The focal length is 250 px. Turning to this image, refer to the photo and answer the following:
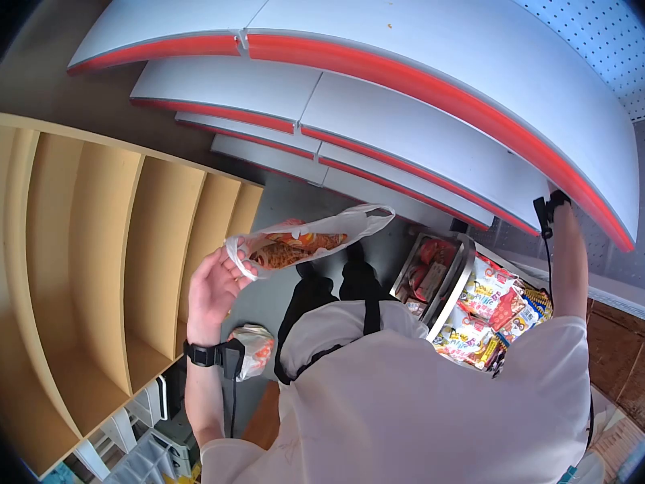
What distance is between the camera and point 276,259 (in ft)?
2.869

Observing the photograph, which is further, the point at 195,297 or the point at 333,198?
the point at 333,198

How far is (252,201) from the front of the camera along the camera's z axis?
4.569ft

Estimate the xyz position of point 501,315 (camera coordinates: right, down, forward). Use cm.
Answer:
(54.1, 22.3, 58.5)

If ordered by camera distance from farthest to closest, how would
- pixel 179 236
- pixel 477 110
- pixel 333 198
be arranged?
pixel 333 198 > pixel 179 236 > pixel 477 110

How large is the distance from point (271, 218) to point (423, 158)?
113.4cm

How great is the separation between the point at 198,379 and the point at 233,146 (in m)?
1.261

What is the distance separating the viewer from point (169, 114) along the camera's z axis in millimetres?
912

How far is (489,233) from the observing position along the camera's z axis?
0.935 metres

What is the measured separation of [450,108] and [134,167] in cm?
64.6

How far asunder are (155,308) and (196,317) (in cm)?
70.4

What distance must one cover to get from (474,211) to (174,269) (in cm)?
112.1

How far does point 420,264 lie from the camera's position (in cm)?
113.2

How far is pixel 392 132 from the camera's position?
0.515 metres

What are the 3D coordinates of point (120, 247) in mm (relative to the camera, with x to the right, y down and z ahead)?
(-539, 14, 495)

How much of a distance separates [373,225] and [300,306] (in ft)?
1.106

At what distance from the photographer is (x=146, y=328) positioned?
0.826 meters

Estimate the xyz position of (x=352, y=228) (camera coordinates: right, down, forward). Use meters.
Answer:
(0.107, -0.049, 0.877)

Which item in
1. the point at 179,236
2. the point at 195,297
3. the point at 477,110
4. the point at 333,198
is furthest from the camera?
the point at 333,198

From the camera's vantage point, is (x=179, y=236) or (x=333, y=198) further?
(x=333, y=198)

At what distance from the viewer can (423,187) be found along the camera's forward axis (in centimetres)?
77.1

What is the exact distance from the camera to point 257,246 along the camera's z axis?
2.891ft
